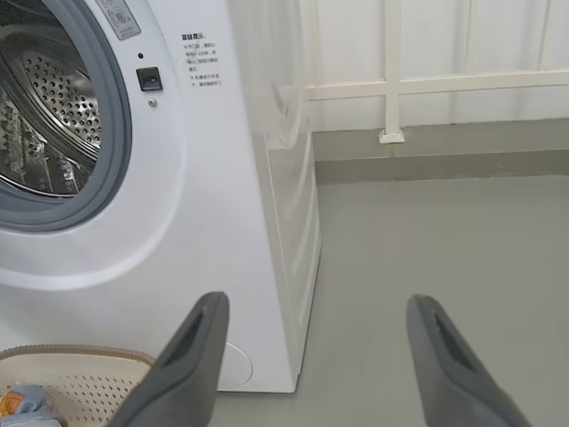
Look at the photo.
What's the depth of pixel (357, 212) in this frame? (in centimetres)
107.7 centimetres.
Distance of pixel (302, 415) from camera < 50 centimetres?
No.
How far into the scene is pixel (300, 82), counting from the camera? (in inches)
29.8 inches.
